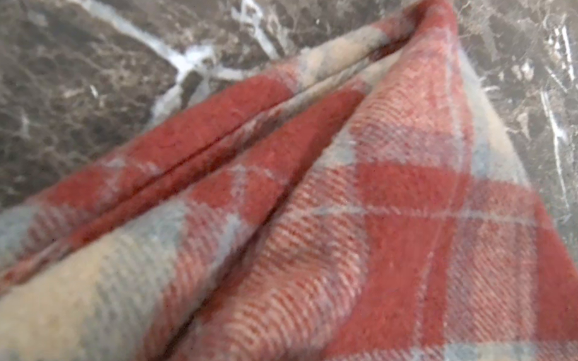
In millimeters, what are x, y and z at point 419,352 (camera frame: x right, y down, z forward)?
(38, 46, 121)

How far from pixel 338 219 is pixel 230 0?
2.91 inches

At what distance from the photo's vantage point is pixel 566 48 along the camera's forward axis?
28.4 cm

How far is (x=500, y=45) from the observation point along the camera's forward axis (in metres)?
0.23

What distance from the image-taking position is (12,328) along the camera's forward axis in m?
0.07

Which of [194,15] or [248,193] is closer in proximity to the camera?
[248,193]

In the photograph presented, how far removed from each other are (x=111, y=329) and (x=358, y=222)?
59mm

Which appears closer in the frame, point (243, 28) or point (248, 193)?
point (248, 193)

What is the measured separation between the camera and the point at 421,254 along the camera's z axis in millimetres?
123

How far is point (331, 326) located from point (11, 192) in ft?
0.25

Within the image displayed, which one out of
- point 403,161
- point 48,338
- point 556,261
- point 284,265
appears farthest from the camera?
point 556,261

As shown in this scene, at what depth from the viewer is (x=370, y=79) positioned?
0.427 feet

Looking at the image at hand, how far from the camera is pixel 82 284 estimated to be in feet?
0.26

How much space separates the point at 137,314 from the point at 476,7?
219mm

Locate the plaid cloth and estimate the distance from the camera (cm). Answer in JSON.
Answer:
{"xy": [405, 241], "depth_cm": 11.8}

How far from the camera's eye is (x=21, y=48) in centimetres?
10.0

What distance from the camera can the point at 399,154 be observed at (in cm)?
11.6

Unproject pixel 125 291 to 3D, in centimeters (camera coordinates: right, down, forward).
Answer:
(-3.0, 1.9, 8.3)
